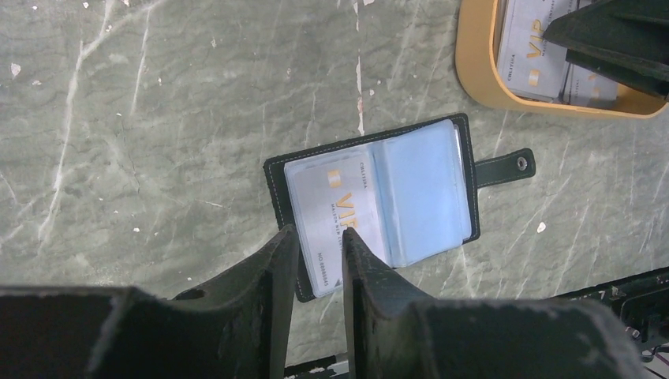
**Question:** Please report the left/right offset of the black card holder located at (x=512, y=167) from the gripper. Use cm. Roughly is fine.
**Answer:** right 16 centimeters

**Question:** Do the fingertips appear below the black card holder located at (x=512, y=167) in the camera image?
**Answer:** yes

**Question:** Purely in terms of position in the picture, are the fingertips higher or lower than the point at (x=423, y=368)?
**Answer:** higher

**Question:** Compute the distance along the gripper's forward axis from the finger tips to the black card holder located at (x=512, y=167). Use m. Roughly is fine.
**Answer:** 0.12 meters

